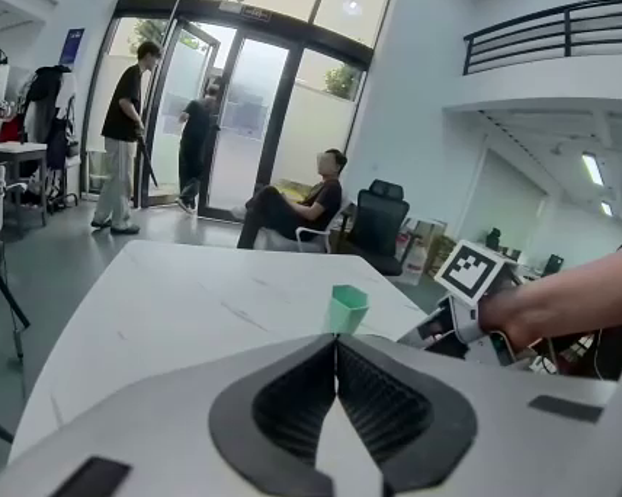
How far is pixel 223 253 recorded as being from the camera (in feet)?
1.866

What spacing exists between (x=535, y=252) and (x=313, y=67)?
248.15 inches

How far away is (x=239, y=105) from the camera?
2316 mm

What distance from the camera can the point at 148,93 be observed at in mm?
1960

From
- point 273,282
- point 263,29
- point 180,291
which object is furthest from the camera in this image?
point 263,29

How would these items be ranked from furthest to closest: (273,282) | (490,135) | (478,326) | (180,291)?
(490,135)
(273,282)
(180,291)
(478,326)

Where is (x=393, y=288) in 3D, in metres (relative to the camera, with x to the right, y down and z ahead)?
(0.234, 0.118, 0.602)

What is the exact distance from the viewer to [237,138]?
2.488m

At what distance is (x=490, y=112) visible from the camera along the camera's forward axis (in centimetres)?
234.4

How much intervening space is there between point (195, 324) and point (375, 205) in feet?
6.236

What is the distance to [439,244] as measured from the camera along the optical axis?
10.661ft

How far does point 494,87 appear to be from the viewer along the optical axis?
1663 mm

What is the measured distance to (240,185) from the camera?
108.20 inches

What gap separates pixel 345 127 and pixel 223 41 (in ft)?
6.363

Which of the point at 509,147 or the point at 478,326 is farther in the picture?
the point at 509,147

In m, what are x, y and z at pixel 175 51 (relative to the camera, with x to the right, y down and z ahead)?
(-1.747, -2.336, 1.869)

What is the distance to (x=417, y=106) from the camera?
7.834 feet

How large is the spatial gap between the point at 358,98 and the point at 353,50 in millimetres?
651

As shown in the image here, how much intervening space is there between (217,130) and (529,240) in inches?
274.25

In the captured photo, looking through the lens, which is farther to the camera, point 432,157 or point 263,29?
point 432,157

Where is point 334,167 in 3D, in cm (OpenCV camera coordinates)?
(19.1, -66.4, 171.6)

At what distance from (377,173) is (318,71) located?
1.553 metres

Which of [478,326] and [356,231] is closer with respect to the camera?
[478,326]
